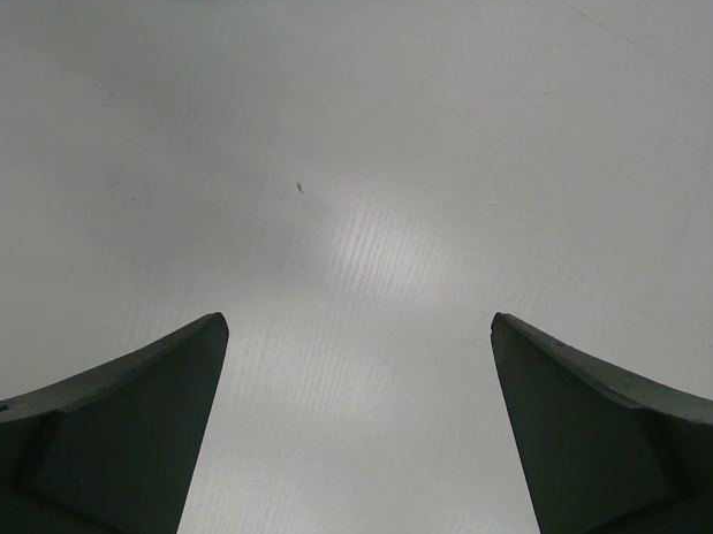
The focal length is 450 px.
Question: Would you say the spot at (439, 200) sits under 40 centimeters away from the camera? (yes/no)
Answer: yes

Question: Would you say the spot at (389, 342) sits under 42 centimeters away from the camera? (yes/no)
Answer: yes

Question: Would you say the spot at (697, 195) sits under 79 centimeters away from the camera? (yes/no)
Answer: yes

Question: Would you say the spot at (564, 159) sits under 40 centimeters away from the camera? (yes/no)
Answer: yes

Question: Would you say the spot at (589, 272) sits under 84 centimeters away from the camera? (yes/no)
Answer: yes

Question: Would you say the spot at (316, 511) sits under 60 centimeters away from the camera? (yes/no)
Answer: yes

